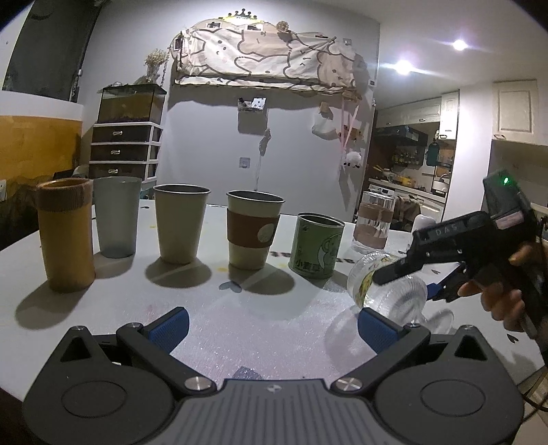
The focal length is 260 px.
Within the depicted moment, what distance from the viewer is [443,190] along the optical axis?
1923 millimetres

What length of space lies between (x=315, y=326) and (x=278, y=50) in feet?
4.468

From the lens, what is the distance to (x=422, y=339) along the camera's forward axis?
7.9 centimetres

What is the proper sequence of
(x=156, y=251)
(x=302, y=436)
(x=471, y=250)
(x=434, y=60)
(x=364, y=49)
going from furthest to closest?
(x=434, y=60)
(x=364, y=49)
(x=156, y=251)
(x=471, y=250)
(x=302, y=436)

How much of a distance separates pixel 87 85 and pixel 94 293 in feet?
4.981

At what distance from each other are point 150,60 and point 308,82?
2.684 ft

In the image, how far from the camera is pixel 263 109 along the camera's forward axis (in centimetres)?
116.7

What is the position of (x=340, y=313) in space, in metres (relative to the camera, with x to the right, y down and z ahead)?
(0.079, 0.074, 0.288)

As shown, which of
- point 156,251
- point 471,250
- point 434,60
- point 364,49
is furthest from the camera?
point 434,60

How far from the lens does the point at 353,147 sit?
1.268 metres

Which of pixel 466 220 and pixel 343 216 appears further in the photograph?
pixel 343 216

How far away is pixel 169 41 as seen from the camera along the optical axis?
3.132ft

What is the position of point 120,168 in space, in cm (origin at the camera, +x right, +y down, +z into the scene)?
(-70.0, -37.7, 98.2)

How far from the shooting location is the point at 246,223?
0.333 metres

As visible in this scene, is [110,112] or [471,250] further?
[110,112]

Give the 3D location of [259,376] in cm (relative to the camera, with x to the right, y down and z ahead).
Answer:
(-1.1, 9.8, 18.2)

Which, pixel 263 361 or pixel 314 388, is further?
pixel 263 361

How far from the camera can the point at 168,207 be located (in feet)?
1.003

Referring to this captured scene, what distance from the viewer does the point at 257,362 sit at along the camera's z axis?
0.646 feet

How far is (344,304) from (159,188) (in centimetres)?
29.9

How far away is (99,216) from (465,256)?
0.446 meters

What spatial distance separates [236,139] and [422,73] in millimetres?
1767

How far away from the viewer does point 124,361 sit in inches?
3.19
